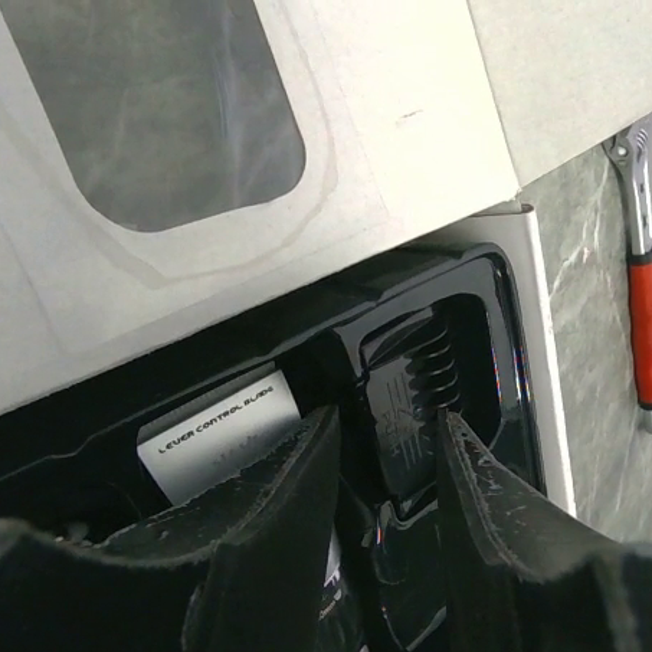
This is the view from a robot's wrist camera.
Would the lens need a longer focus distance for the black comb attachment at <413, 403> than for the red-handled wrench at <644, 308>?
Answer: No
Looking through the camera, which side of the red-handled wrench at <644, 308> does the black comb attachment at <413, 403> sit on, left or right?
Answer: Left
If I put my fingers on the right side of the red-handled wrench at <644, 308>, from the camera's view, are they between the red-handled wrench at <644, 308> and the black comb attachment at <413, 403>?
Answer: No
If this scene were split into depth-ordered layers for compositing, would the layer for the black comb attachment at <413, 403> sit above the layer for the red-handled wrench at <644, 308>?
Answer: Yes
